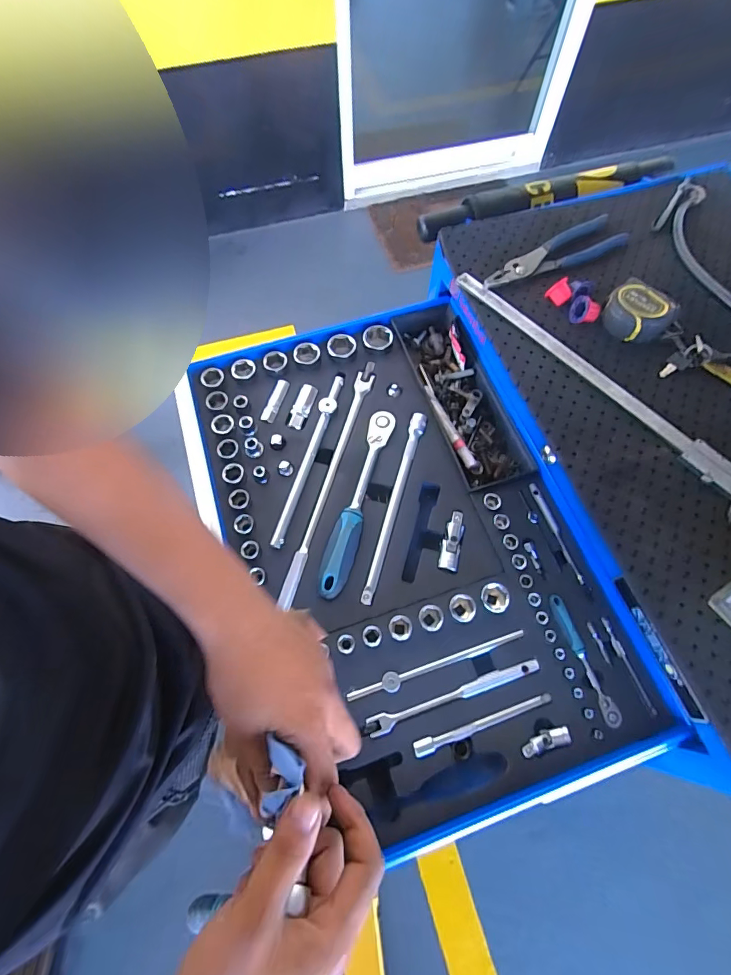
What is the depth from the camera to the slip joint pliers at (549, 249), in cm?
55.4
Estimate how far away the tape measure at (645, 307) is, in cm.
50.3
